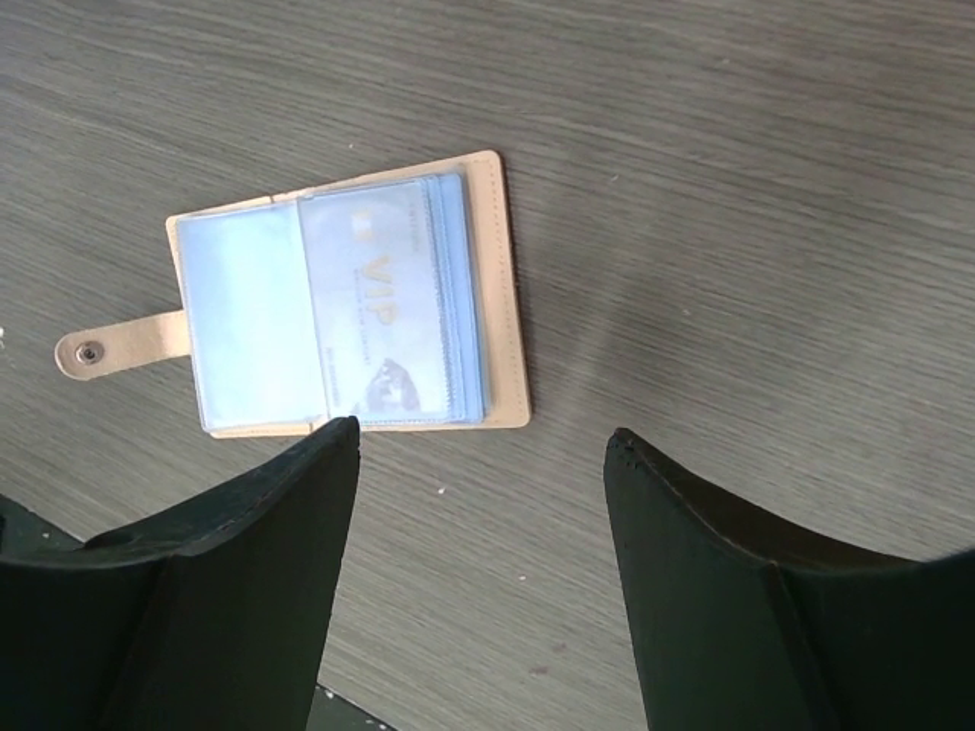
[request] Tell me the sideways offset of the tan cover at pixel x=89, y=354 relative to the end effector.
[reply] Left 172 mm.
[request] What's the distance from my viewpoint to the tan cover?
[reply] 257 mm.
